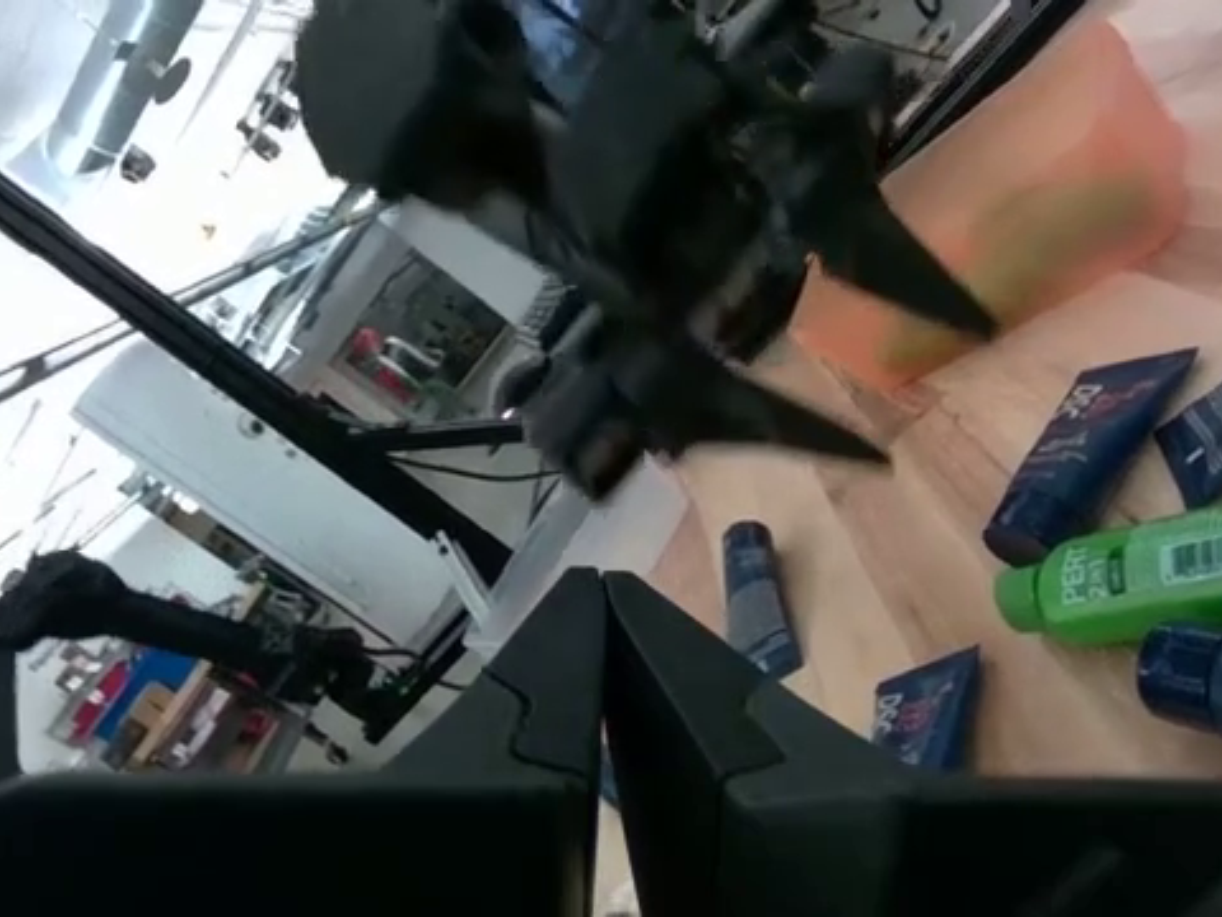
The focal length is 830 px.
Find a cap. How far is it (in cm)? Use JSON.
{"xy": [1179, 648], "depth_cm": 22.2}
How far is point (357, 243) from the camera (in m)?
5.078
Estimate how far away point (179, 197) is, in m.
4.825
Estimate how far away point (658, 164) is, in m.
0.251
